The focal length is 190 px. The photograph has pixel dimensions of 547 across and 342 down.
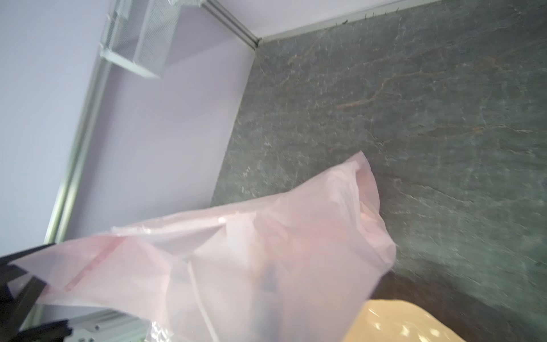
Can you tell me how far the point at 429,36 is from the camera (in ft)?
1.123

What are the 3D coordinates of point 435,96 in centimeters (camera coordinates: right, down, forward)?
(26.6, -10.8, 32.1)

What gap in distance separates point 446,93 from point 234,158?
0.580m

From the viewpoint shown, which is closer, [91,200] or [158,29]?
[158,29]

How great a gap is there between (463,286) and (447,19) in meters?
0.397

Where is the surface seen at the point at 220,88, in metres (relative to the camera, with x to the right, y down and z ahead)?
(-0.214, -0.271, 0.728)

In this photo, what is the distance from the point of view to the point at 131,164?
0.596m

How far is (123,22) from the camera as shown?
19.13 inches

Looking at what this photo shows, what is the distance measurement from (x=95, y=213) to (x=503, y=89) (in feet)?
3.048

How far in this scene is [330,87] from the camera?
46.4 centimetres

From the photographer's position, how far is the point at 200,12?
2.041ft

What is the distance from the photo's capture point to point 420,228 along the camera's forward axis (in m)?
0.305

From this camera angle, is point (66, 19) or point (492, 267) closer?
point (492, 267)

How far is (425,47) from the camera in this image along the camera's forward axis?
0.344m

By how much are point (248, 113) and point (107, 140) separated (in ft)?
1.376

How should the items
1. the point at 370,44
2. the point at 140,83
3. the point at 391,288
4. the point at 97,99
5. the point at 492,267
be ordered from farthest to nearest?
the point at 140,83 → the point at 97,99 → the point at 370,44 → the point at 391,288 → the point at 492,267

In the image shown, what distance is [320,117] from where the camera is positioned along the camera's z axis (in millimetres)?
468
